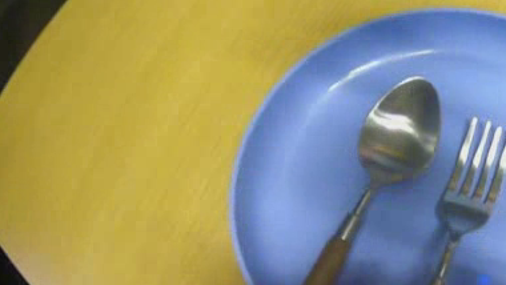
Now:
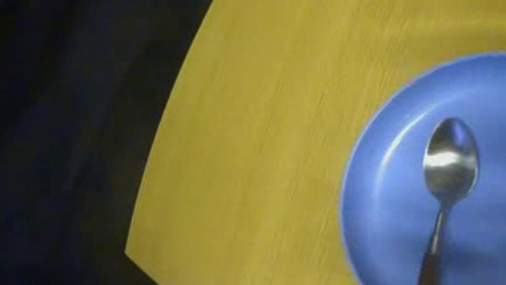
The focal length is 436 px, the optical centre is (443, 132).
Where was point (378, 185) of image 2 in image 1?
[297, 139]
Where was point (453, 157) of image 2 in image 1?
[407, 125]
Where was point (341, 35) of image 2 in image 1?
out of view
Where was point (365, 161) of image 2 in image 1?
[287, 107]
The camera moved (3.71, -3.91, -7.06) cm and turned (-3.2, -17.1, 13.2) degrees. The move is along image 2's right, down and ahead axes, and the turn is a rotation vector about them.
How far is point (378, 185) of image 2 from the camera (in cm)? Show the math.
Match in image 1: (297, 139)
Lens distortion: too large to triangulate
Depth by eye ≈ 30.4 cm
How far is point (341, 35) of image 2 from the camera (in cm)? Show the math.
Match in image 1: out of view, so can't triangulate
Depth by eye ≈ 39.0 cm
